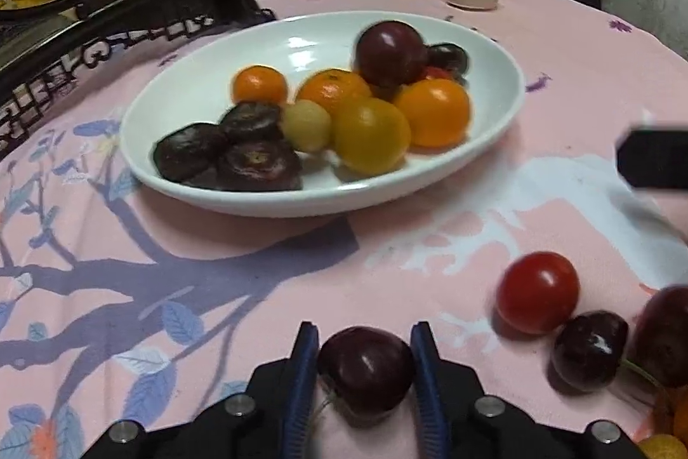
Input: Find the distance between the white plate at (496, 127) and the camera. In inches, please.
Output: In this image, the depth of the white plate at (496, 127) is roughly 6.5 in.
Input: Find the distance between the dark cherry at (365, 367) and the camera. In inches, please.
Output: In this image, the depth of the dark cherry at (365, 367) is roughly 4.2 in.
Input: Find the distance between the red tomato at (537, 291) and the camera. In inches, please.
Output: In this image, the depth of the red tomato at (537, 291) is roughly 4.9 in.
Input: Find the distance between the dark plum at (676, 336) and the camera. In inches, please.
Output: In this image, the depth of the dark plum at (676, 336) is roughly 3.8 in.
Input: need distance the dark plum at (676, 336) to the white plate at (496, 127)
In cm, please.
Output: The dark plum at (676, 336) and the white plate at (496, 127) sit about 11.6 cm from each other.
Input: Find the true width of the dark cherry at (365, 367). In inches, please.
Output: The true width of the dark cherry at (365, 367) is 1.1 in.
